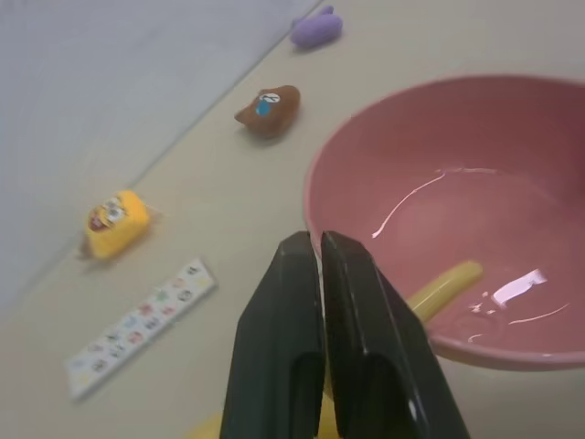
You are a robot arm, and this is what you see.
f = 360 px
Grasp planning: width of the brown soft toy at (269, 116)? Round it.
Approximately 7 centimeters.

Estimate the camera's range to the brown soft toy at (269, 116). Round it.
I'd estimate 51 centimeters.

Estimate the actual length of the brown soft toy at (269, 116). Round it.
It's about 9 centimeters long.

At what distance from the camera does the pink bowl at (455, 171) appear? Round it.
About 21 centimeters from the camera.

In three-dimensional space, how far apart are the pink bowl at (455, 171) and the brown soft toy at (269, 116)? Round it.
Looks like 35 centimeters.

